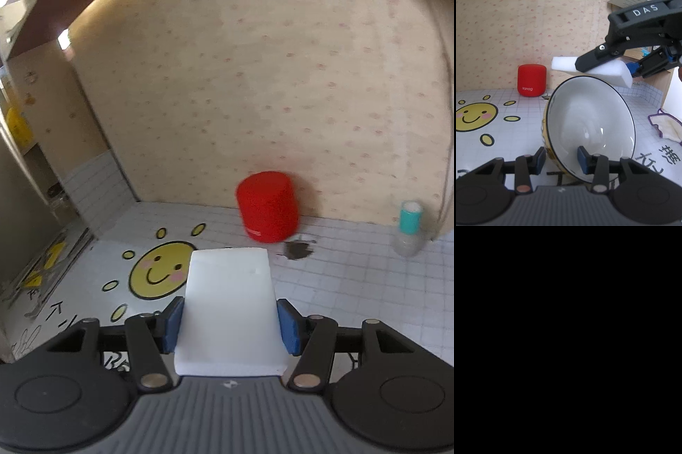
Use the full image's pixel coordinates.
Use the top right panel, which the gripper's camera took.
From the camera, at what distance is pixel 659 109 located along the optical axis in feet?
1.15

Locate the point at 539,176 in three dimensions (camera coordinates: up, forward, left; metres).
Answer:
(-0.073, 0.131, 0.033)

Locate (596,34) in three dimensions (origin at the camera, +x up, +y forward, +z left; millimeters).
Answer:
(240, 330, -87)

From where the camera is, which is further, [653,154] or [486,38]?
[486,38]

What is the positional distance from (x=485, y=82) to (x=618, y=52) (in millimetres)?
379

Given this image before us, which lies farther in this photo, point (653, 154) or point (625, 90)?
point (625, 90)

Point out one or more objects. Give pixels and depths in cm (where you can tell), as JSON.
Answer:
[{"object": "bowl", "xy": [591, 125]}, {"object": "gridded table", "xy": [517, 137], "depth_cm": 18.3}, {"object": "cloth", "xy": [671, 129]}, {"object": "red speaker", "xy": [531, 80], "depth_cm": 29.7}, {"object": "white sponge", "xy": [593, 72], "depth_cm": 12.2}, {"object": "sun drawing", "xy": [473, 117], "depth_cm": 20.4}]

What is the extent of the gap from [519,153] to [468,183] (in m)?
0.11

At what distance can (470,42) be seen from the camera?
0.24 meters

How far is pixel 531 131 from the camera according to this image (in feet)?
0.67

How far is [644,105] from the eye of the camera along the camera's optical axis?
38.6 centimetres

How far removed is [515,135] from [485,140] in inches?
1.97

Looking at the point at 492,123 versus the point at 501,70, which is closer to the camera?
the point at 492,123

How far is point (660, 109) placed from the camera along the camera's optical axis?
352mm

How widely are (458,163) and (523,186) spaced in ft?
0.46

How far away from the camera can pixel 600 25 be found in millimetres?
317

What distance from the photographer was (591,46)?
35.1 cm

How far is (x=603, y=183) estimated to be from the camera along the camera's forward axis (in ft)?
0.19
